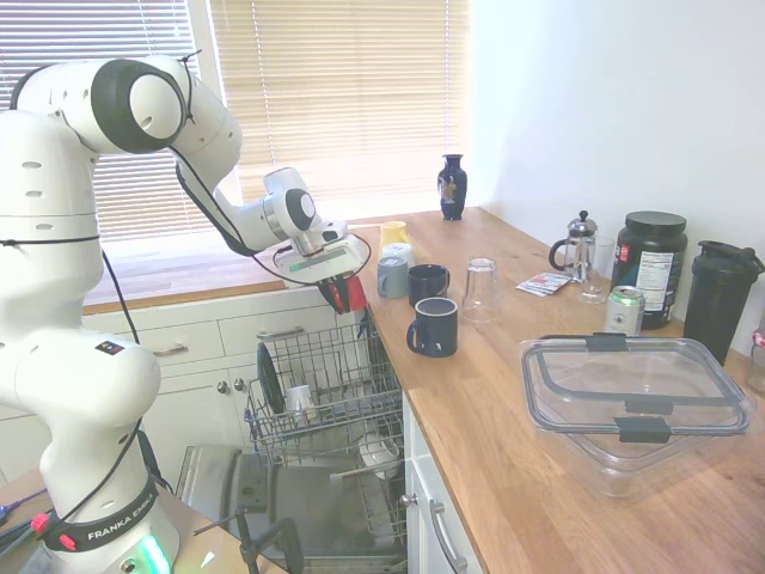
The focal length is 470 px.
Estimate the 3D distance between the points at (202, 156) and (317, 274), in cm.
41.6
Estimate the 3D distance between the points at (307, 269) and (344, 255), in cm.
9.6
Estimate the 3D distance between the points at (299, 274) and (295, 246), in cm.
7.8
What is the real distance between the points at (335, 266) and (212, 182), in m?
0.352
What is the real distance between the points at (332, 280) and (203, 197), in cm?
35.6
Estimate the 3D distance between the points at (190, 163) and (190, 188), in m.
0.075
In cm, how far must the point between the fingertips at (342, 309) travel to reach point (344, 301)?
2.4
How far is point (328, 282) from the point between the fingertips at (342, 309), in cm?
7.4
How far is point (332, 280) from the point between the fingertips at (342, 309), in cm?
8.1
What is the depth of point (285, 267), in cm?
106.7
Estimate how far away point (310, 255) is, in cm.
102.9
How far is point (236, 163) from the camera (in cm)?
74.6
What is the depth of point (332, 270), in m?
1.052
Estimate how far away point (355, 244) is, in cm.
103.0
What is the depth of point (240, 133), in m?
0.733
